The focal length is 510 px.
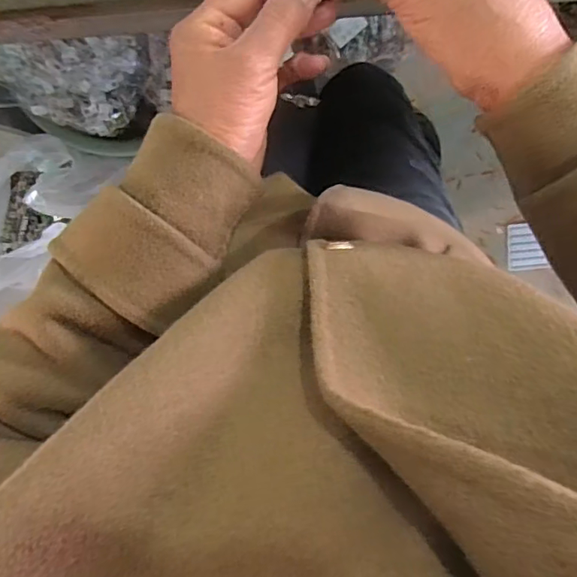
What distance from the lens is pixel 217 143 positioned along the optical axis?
0.250m

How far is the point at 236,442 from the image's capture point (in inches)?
7.57

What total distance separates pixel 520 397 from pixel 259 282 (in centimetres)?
11.9

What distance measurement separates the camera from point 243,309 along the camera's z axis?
23.6 cm

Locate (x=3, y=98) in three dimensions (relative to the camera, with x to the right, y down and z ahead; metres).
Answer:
(-0.472, -0.315, 0.778)

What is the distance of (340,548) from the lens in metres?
0.143

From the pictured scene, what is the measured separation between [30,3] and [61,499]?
33.8cm

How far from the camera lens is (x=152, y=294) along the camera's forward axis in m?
0.255

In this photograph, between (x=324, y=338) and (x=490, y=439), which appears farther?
(x=324, y=338)

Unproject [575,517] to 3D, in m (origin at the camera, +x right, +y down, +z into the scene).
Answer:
(0.062, 0.050, 0.120)

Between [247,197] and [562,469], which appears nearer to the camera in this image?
[562,469]

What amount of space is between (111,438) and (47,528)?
34 mm

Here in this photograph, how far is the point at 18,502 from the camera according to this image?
0.516 feet

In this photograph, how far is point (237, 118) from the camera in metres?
0.251

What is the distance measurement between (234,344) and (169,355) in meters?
0.030

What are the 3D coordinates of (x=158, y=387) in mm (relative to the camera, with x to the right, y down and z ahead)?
(-52, 39, 198)

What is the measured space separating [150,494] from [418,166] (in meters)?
0.486

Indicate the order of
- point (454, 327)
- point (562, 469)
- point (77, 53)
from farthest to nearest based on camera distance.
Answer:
1. point (77, 53)
2. point (454, 327)
3. point (562, 469)

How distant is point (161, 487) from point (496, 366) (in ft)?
0.430

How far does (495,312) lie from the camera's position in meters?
0.217

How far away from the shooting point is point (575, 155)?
0.813ft

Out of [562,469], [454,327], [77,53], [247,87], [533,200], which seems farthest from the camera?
[77,53]
